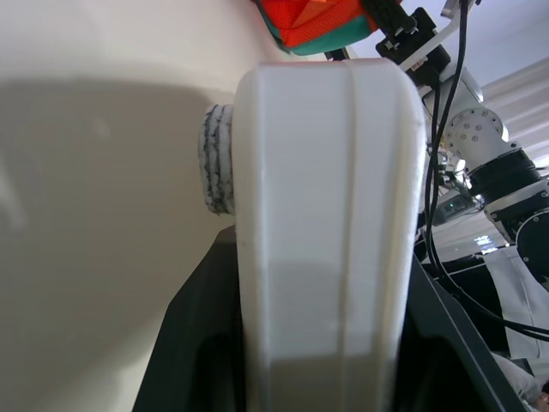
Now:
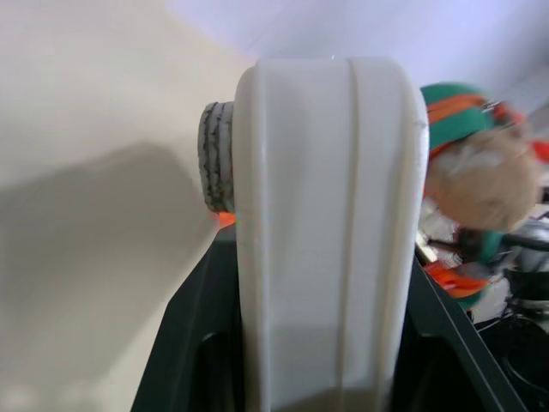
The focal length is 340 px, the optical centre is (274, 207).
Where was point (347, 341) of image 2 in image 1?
moved
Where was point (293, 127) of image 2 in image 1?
moved
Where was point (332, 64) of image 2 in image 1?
moved
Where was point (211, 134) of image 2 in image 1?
on the gripper
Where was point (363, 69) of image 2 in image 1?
moved
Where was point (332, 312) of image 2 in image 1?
moved
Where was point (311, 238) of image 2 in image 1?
moved
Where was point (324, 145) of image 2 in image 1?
moved
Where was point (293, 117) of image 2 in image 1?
moved
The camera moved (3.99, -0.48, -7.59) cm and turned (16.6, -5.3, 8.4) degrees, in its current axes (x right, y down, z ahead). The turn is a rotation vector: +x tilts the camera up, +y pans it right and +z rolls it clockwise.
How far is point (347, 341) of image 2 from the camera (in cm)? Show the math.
Same point in image 1: it moved, so can't triangulate
Depth: about 5.8 cm
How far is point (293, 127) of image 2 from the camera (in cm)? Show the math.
Same point in image 1: it moved, so can't triangulate
Depth: about 5.7 cm
